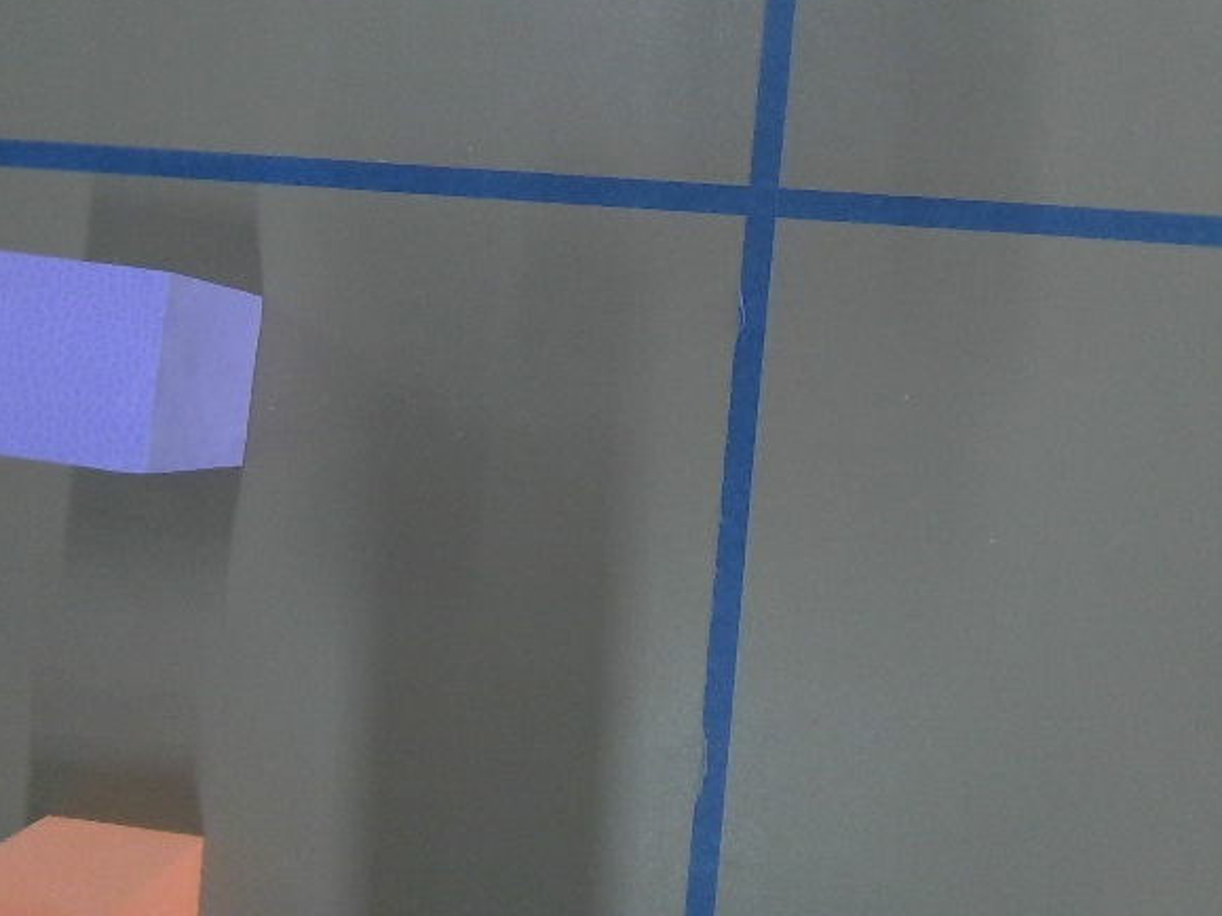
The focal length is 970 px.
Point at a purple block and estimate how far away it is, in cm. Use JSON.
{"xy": [117, 368], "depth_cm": 28.8}
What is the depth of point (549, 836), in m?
0.34
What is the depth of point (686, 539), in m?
0.33
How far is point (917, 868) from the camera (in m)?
0.33
